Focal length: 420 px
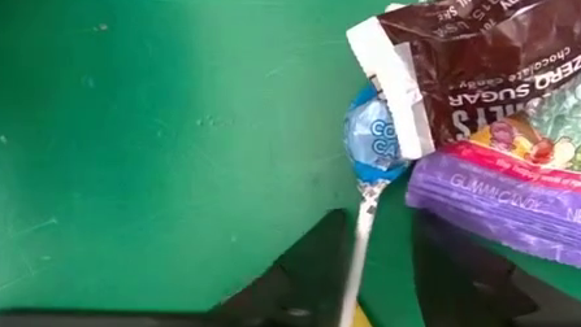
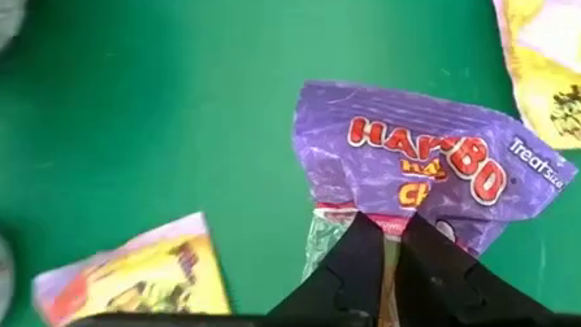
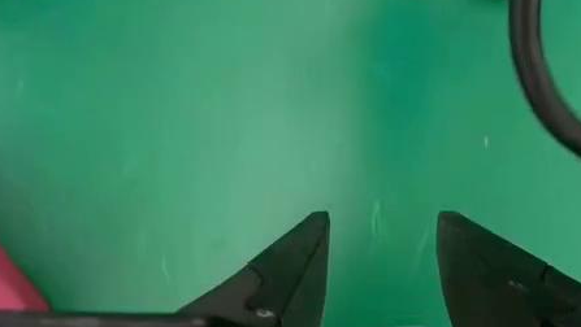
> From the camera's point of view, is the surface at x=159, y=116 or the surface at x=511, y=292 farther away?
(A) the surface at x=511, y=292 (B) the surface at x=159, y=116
(B)
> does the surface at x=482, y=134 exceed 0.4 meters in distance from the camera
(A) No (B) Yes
(A)
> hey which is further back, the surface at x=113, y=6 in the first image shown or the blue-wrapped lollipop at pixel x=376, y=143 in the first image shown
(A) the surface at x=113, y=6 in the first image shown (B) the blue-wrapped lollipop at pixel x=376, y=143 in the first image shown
(A)
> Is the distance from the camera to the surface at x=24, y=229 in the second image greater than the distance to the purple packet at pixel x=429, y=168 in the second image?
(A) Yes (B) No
(A)
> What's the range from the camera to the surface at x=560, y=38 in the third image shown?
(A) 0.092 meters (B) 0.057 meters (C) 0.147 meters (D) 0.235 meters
(D)
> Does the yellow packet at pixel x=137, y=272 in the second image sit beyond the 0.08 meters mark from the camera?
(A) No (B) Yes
(B)
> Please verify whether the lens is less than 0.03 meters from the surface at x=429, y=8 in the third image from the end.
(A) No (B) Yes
(A)
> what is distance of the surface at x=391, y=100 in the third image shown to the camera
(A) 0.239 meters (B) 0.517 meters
(A)
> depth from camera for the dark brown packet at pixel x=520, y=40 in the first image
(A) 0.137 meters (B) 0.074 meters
(B)
